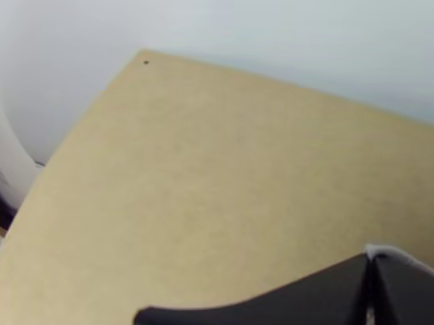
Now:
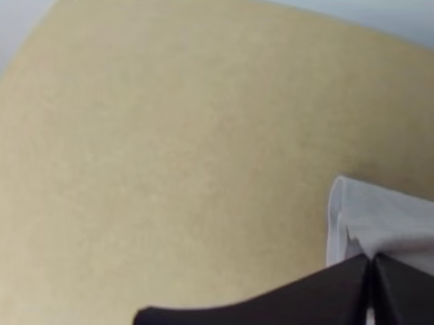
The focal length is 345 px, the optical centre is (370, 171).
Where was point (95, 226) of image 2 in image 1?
[176, 234]
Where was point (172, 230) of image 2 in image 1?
[241, 241]
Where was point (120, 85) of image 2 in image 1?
[194, 137]
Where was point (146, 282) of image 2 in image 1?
[218, 276]
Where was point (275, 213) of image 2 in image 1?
[318, 234]
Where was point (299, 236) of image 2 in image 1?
[336, 250]
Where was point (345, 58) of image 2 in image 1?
[364, 131]
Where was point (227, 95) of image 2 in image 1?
[279, 152]
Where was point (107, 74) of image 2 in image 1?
[182, 128]
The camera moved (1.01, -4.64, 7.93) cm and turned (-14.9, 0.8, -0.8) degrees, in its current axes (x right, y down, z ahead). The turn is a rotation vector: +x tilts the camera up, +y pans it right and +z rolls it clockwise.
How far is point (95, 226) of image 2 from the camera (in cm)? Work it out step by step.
In image 1: (176, 234)
Lens distortion: too large to triangulate
Depth by eye ~ 15.0 cm
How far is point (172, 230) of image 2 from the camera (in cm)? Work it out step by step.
In image 1: (241, 241)
Lens distortion: too large to triangulate
Depth by eye ~ 17.0 cm
